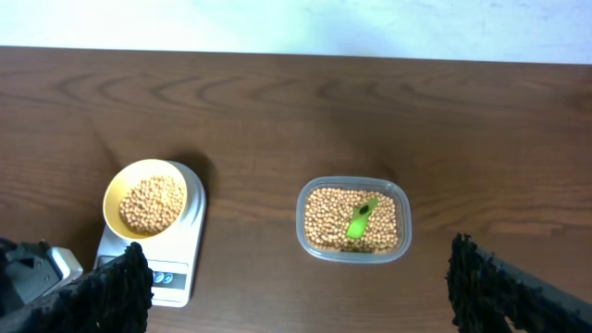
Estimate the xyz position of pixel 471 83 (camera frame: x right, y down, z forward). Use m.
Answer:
(0.347, -0.158, 0.580)

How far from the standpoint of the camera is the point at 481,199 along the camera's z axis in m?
0.49

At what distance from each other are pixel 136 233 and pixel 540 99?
0.74 metres

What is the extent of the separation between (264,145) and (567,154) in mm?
533

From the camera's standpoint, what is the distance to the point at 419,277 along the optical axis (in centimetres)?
45.5

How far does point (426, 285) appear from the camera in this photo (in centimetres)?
45.1

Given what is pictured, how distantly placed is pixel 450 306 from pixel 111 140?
63.8 centimetres

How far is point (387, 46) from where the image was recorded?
59.0 cm

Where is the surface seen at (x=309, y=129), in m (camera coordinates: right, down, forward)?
(0.030, -0.066, 0.554)

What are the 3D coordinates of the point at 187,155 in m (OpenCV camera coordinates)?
(-0.191, -0.016, 0.542)

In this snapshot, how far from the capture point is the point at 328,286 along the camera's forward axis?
1.494 ft

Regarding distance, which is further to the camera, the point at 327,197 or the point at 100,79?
the point at 100,79

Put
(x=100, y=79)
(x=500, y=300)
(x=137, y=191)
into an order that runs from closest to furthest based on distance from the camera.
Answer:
(x=500, y=300) → (x=137, y=191) → (x=100, y=79)

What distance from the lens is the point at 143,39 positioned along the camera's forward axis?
60.3 cm

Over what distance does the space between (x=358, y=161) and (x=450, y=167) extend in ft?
0.52

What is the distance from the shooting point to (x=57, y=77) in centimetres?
61.6

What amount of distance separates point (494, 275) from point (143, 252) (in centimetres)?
48.8

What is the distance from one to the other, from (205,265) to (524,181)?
548mm

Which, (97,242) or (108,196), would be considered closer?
(108,196)

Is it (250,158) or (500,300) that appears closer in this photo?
(500,300)

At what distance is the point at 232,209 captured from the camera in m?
0.50

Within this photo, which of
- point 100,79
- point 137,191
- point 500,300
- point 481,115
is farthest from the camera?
point 100,79

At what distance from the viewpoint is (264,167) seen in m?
0.53
